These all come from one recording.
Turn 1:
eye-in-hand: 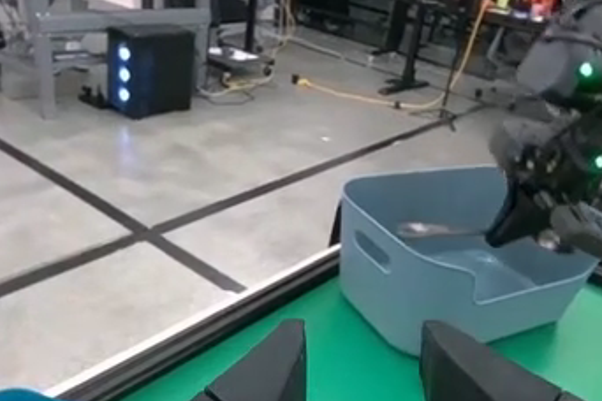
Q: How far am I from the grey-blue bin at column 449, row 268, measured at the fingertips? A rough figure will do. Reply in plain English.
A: Straight-line range from the fingertips to the grey-blue bin at column 449, row 268: 37 cm.
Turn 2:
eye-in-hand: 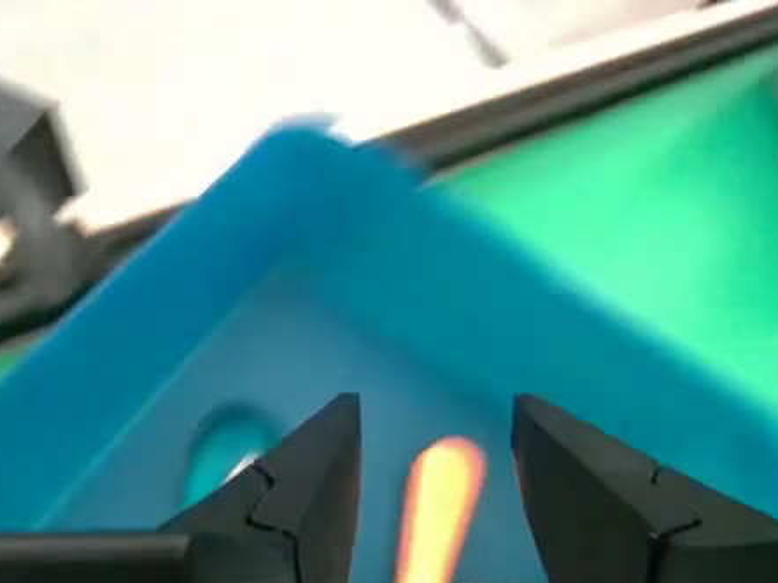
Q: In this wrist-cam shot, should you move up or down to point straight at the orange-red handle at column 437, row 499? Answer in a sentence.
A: Per the wrist feed, pointing the jaws at the orange-red handle at column 437, row 499 needs a move down.
